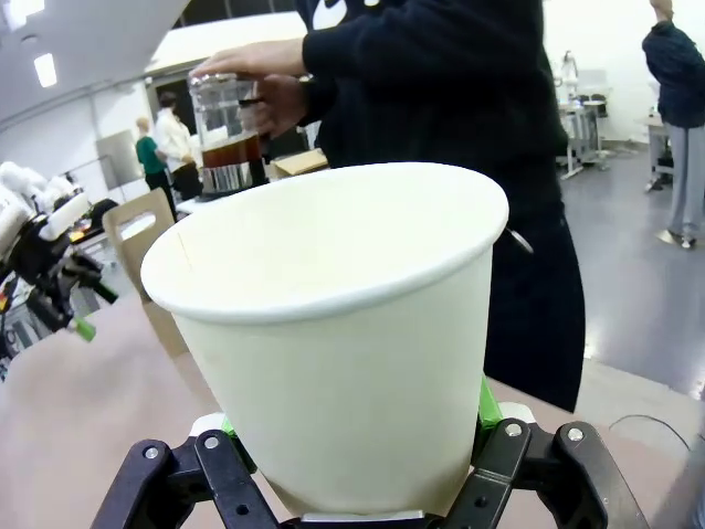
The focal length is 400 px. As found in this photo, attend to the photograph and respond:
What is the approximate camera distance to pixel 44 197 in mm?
1731

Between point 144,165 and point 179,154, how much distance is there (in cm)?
80.4

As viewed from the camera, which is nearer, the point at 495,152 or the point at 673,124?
the point at 495,152

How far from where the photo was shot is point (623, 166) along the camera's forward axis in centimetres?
400.0

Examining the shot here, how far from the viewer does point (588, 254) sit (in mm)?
2353

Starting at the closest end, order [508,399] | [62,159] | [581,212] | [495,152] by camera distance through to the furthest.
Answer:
[508,399], [495,152], [581,212], [62,159]

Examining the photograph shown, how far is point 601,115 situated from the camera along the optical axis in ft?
15.08

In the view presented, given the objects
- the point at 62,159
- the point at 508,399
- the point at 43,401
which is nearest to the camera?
the point at 508,399

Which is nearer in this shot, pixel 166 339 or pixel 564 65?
pixel 166 339

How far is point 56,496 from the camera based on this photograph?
0.992 ft

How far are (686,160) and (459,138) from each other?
8.335 ft

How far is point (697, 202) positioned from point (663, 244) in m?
0.41

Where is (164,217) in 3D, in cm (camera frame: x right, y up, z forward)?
(-29.2, 7.5, 57.7)

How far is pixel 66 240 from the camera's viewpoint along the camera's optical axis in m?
0.45

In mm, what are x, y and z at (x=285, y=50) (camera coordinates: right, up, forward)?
(-76, 246, 413)

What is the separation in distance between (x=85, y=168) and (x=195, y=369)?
623.6 centimetres

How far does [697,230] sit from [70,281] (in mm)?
3106

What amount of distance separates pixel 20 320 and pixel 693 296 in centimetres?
354.7

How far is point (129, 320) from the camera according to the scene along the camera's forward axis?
704mm

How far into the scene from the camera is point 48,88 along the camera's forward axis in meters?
4.08

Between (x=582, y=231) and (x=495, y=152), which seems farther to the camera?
(x=582, y=231)

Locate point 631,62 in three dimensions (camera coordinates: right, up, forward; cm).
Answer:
(363.8, 266.9, 387.0)

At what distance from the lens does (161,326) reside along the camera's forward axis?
0.53m
